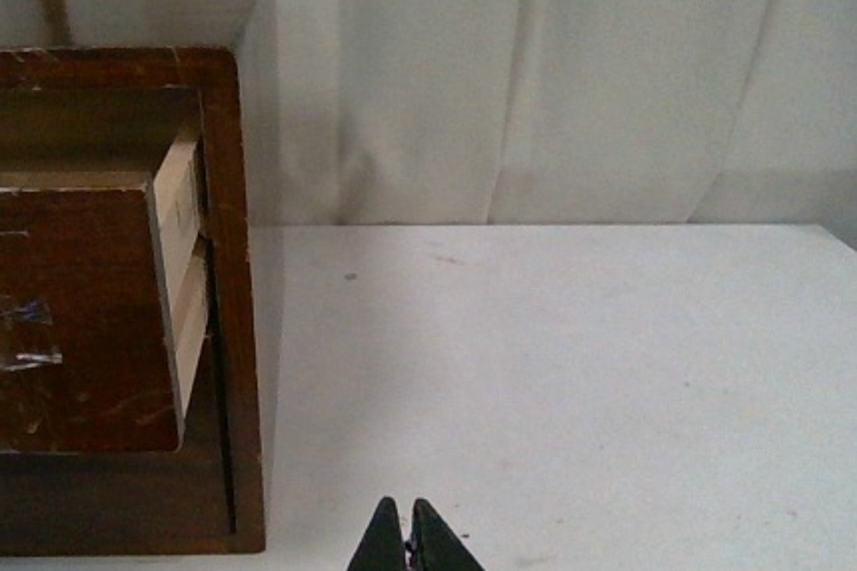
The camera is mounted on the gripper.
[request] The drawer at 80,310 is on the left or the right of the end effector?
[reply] left
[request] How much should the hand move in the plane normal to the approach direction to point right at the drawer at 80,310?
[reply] 6.8 centimetres left, 2.4 centimetres down.
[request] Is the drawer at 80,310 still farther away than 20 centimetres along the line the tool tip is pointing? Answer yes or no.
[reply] No.
